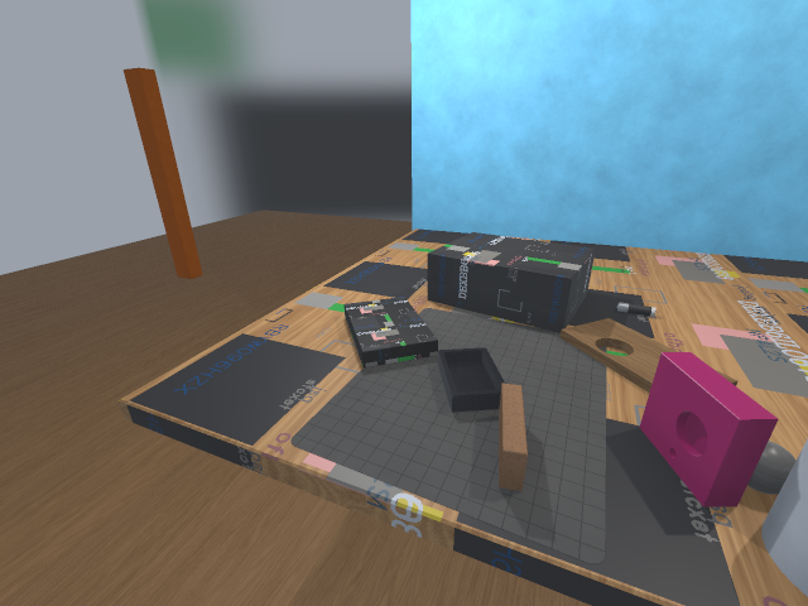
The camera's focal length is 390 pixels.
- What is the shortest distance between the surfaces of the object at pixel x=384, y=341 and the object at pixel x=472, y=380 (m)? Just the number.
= 0.019
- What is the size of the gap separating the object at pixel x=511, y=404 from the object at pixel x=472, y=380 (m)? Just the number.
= 0.010
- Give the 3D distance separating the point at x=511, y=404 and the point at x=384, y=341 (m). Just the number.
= 0.190
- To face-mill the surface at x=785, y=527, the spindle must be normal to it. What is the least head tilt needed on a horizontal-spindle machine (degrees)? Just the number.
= 0
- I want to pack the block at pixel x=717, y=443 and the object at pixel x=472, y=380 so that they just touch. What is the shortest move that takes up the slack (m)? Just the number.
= 0.122
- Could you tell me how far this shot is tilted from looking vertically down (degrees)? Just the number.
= 66
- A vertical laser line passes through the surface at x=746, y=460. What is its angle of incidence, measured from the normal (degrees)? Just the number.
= 90
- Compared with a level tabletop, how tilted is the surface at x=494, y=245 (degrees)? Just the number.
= 0
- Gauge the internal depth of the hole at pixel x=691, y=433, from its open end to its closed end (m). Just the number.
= 0.008
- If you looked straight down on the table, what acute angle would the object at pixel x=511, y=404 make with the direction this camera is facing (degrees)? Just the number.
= 13
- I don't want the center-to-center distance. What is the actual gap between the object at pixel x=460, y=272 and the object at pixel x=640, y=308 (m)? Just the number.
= 0.051
